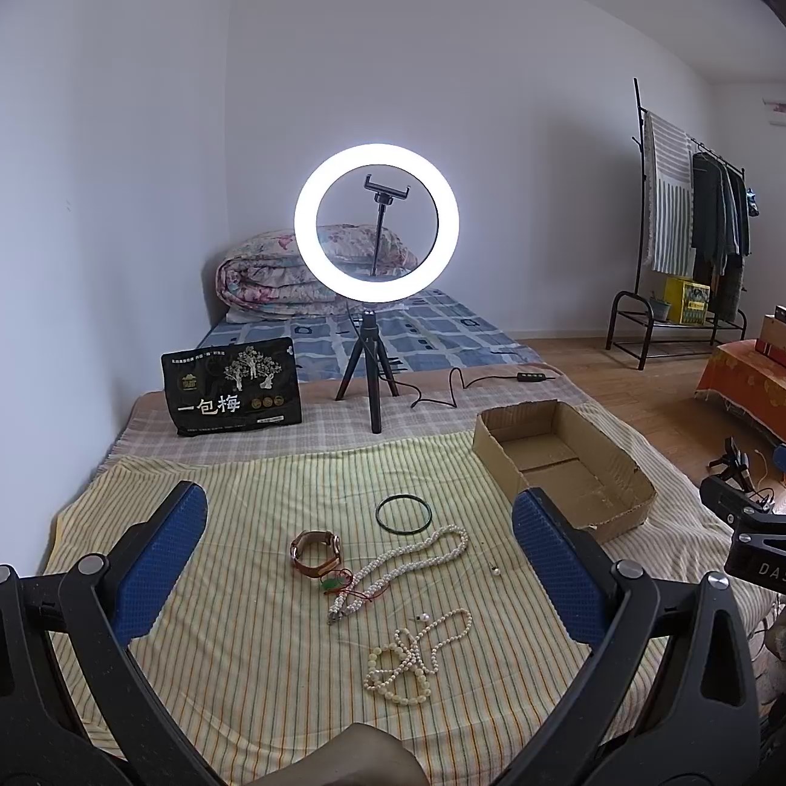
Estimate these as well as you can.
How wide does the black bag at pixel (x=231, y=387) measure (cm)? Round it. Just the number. 15
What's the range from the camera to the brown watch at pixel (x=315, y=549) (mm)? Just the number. 395
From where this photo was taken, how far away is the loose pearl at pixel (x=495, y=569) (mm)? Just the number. 345
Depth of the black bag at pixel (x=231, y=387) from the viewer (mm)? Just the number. 611
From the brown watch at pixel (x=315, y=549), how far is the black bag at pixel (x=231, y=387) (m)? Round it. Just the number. 0.33
